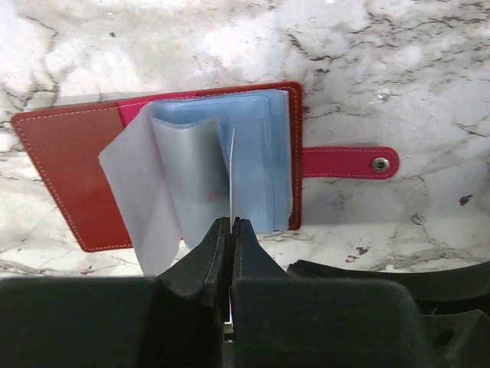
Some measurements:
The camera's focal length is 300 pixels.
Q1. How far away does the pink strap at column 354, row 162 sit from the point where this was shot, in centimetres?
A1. 18 centimetres

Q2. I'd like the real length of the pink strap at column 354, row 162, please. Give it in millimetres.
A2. 56 millimetres

